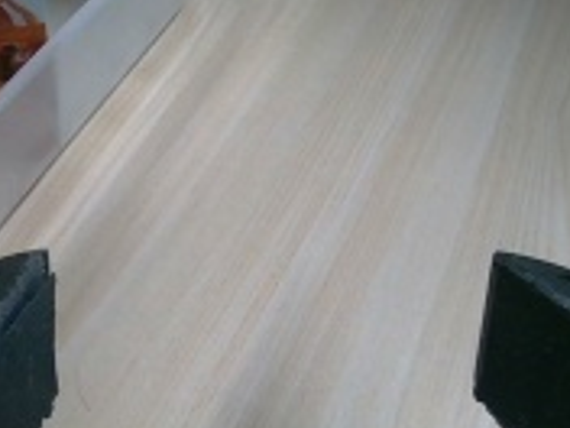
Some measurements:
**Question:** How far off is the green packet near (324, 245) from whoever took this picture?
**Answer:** not visible

**Question:** Tell me the distance from the viewpoint to point (471, 1).
**Answer:** 31 cm

**Question:** How far apart are point (260, 50) and the box wall near (8, 173) in real space, point to point?
**Answer:** 12 cm

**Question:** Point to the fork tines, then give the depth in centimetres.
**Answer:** no fork tines in view

